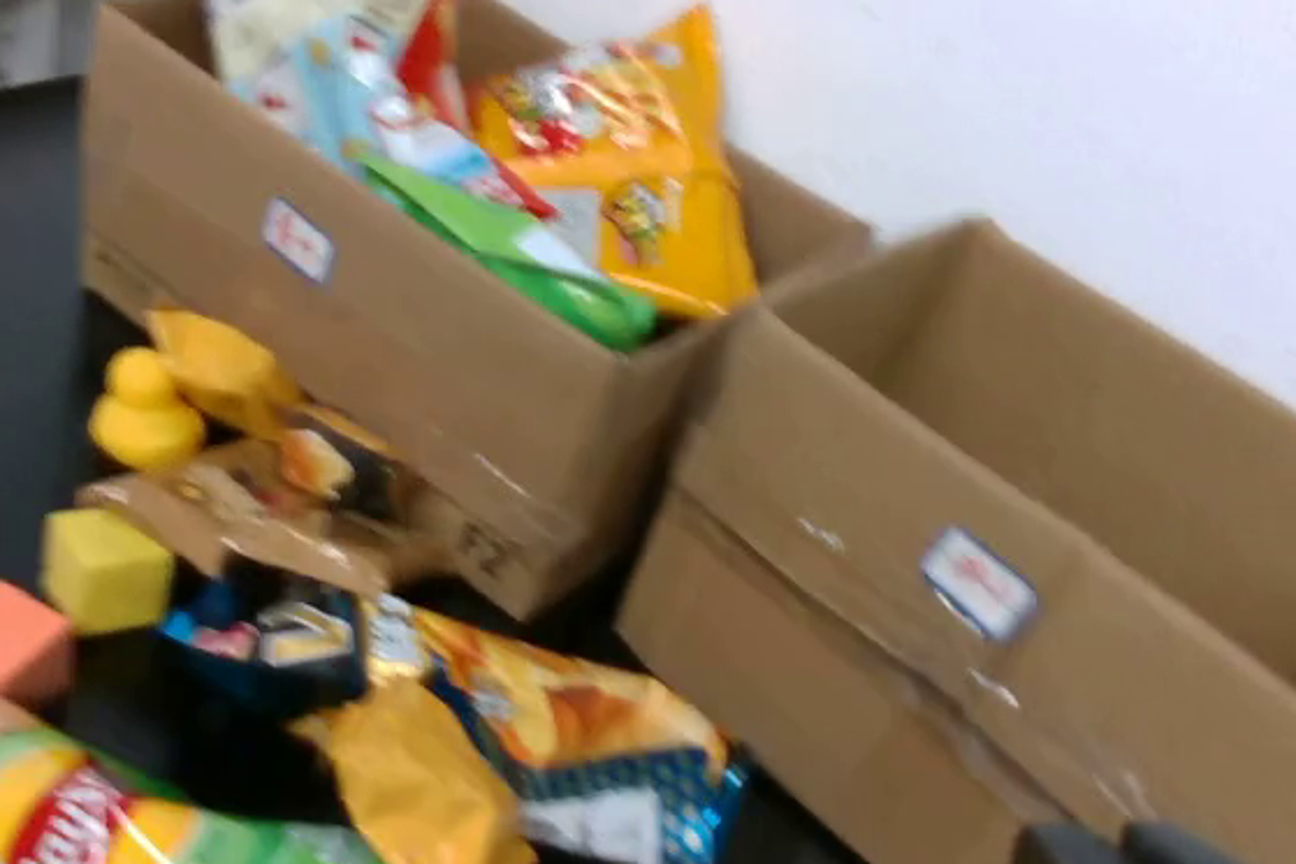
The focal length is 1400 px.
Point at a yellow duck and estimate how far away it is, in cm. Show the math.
Location: (144, 427)
Edges: (95, 444), (176, 390)
Apparent size = sqrt((176 - 95)**2 + (444 - 390)**2) = 97 px
True size ~ 4.2 cm
Depth = focal length * true size / apparent size = 1400 * 4.2 / 97 = 60.6 cm
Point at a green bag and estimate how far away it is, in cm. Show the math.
Location: (511, 242)
Edges: (395, 163), (646, 338)
Apparent size = sqrt((646 - 395)**2 + (338 - 163)**2) = 306 px
True size ~ 12.6 cm
Depth = focal length * true size / apparent size = 1400 * 12.6 / 306 = 57.6 cm
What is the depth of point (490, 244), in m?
0.545
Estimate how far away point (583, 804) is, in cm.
49.2
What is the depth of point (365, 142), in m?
0.577
